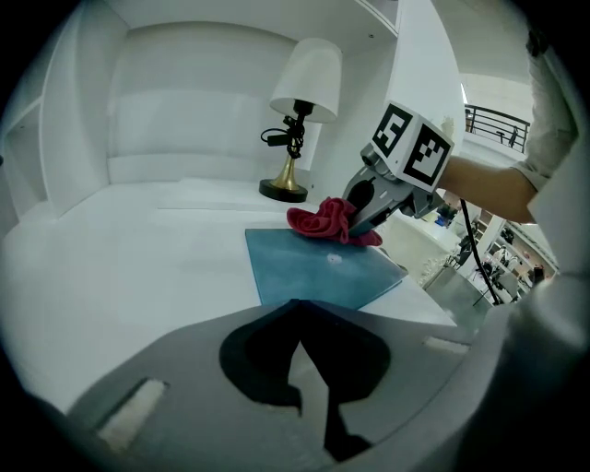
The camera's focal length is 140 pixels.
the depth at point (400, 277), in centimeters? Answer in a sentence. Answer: The distance from the camera to point (400, 277) is 17.2 centimeters.
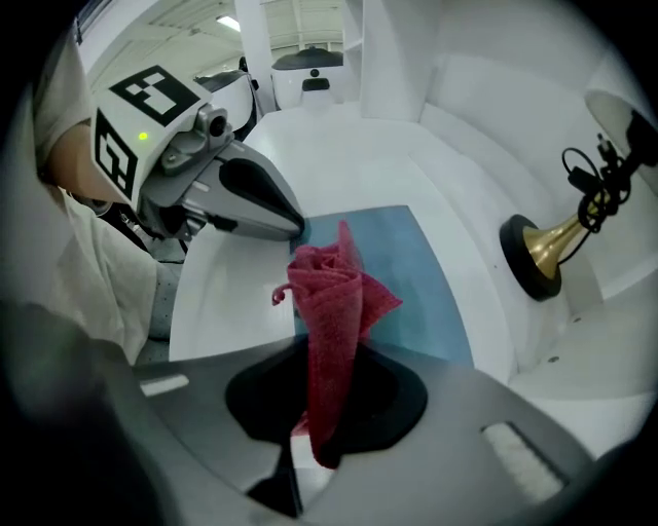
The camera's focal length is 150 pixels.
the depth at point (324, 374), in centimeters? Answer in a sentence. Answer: The distance from the camera to point (324, 374) is 7.3 centimeters.
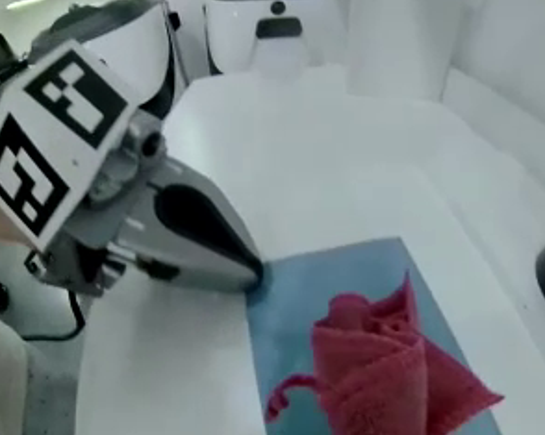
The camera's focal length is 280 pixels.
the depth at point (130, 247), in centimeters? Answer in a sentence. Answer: The distance from the camera to point (130, 247) is 17.7 centimeters.
